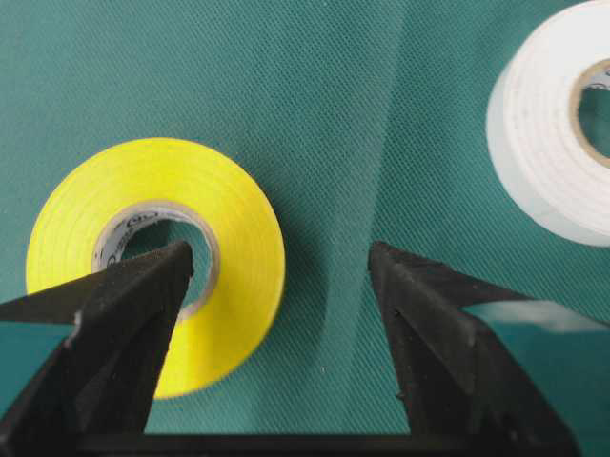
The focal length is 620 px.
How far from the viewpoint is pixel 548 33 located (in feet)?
0.613

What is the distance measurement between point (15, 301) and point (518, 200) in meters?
0.151

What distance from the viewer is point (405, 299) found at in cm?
12.2

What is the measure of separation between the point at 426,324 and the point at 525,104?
0.103 m

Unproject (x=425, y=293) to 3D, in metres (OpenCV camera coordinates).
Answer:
(0.022, 0.010, 0.110)

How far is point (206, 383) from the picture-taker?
0.167m

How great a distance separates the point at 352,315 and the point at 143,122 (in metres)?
0.092

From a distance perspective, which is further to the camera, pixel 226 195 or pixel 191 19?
pixel 191 19

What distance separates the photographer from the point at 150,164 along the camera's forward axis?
0.581 ft

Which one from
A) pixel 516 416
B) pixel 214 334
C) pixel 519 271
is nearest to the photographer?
pixel 516 416

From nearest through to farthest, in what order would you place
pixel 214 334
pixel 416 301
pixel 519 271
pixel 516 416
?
1. pixel 516 416
2. pixel 416 301
3. pixel 214 334
4. pixel 519 271

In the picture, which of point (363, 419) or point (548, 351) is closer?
point (548, 351)

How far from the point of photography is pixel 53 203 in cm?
17.3

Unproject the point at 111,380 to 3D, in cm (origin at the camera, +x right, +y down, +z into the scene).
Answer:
(-3.8, 2.8, 12.2)

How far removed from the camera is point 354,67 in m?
0.206

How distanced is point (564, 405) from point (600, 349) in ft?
0.034

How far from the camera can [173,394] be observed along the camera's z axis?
16.7 cm

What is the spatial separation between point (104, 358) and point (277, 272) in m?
0.077

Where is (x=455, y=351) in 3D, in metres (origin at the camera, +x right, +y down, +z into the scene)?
(0.024, 0.018, 0.095)

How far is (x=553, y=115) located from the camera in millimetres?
184

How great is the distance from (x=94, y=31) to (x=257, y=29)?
54mm

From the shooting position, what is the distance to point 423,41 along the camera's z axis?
208mm

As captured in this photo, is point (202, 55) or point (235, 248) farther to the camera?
point (202, 55)
